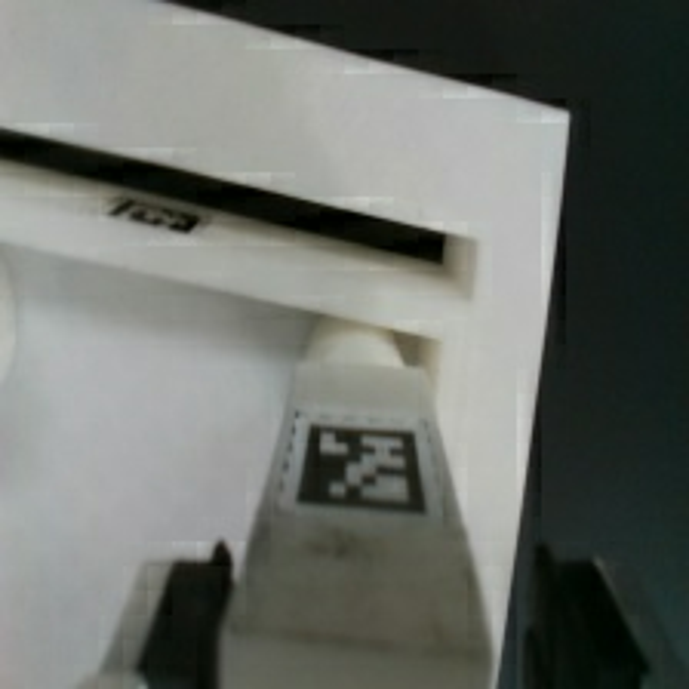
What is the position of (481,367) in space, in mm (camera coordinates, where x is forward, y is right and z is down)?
(128, 35, 4)

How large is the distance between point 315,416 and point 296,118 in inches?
1.85

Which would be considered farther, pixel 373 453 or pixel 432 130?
pixel 432 130

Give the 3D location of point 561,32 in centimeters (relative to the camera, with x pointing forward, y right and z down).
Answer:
(14.5, 6.3, -5.1)

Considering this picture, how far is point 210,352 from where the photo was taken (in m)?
0.147

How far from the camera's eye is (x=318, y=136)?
0.382 ft

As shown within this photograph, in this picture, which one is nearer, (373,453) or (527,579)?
(373,453)

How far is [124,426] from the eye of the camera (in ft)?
0.485

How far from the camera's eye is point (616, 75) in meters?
0.148

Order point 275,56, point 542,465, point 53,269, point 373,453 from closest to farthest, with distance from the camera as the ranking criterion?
point 373,453 → point 275,56 → point 53,269 → point 542,465

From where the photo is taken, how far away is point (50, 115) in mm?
112

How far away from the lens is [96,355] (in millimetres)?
144

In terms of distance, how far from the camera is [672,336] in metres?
0.161

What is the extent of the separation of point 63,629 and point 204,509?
0.050 meters

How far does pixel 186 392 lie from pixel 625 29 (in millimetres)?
147

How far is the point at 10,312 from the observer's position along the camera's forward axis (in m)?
0.140

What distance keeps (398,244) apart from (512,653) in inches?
3.68

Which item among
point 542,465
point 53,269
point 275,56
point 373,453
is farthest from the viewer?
point 542,465

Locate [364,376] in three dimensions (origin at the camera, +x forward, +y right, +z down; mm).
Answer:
(98, 3, 4)

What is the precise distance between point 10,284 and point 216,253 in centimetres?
6.8

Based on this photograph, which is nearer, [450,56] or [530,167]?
[530,167]

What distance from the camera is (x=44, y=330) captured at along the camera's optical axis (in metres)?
0.142
